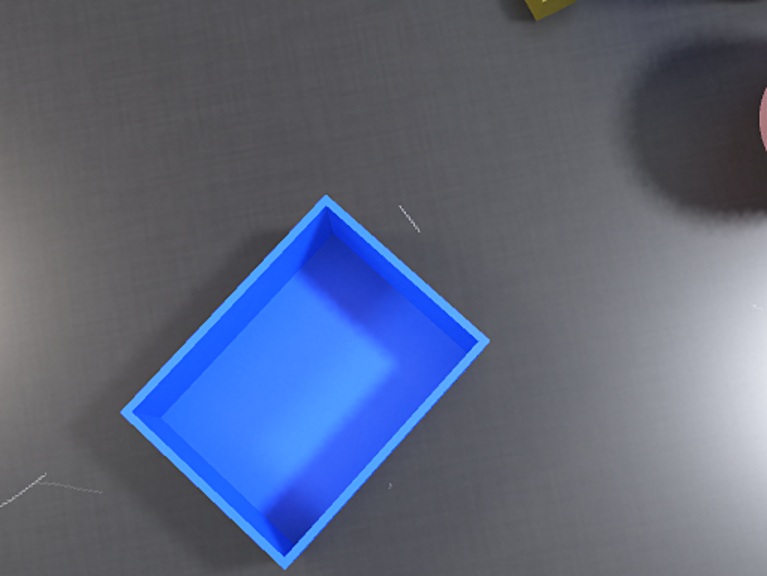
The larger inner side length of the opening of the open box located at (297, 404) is 3.5 in.
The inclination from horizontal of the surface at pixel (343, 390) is 0 degrees.
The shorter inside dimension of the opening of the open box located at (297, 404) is 2.6 in.
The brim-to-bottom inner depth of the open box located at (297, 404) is 1.6 in.
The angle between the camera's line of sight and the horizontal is 80 degrees.
